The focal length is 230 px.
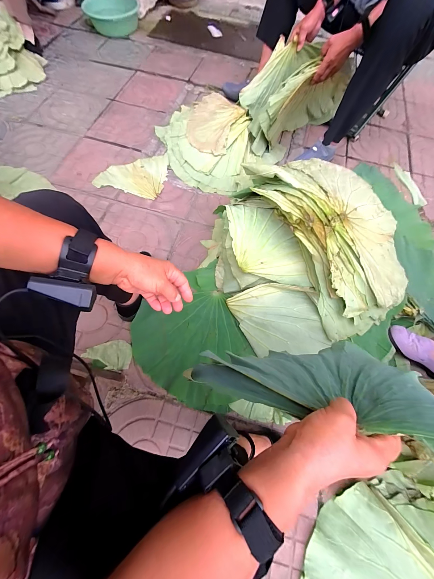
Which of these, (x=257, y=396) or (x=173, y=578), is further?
(x=257, y=396)

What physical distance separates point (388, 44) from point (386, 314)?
30.70 inches

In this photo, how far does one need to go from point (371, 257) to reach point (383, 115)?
1.11 metres

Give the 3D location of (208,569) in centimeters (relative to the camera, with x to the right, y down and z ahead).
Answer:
(-0.6, 21.0, 17.1)

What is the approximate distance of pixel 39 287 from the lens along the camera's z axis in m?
0.27

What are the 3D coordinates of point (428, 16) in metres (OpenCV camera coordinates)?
(0.564, -0.730, 0.607)

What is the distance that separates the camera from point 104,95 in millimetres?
1182

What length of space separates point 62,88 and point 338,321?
5.571 feet

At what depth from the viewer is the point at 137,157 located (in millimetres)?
1008

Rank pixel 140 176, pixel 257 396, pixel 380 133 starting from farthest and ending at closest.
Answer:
1. pixel 380 133
2. pixel 140 176
3. pixel 257 396

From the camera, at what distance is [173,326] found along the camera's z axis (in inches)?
28.79

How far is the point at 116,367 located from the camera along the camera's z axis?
66.4 centimetres

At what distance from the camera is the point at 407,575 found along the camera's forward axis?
47.1 cm

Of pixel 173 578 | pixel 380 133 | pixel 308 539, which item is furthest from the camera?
pixel 380 133

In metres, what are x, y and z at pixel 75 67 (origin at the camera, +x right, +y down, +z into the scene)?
(-0.794, -1.250, 1.279)

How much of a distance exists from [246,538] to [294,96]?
48.91 inches

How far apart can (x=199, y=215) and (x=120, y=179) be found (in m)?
0.37

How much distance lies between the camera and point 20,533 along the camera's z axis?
0.517ft

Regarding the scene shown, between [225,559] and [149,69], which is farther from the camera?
[149,69]

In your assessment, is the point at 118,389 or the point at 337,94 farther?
the point at 337,94

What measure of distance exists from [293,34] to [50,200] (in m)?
1.17

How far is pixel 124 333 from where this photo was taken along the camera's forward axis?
2.341ft

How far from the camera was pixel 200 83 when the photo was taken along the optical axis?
1249 millimetres
